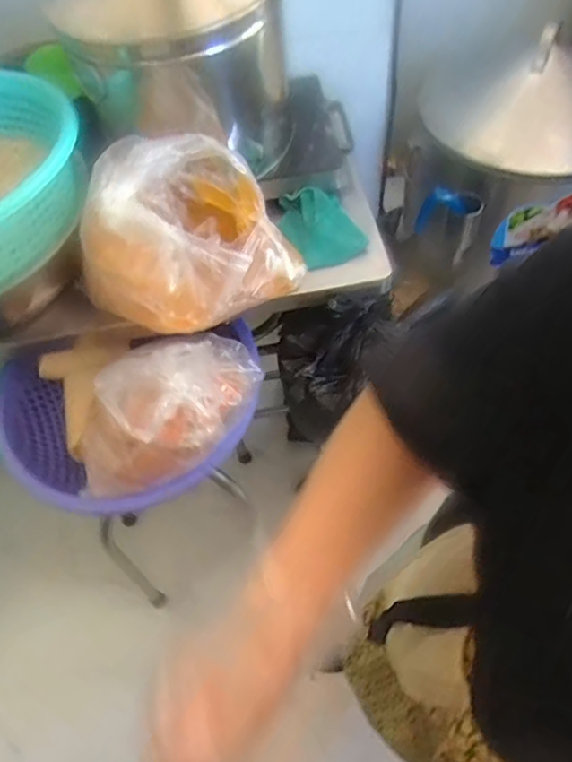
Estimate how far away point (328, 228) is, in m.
0.893
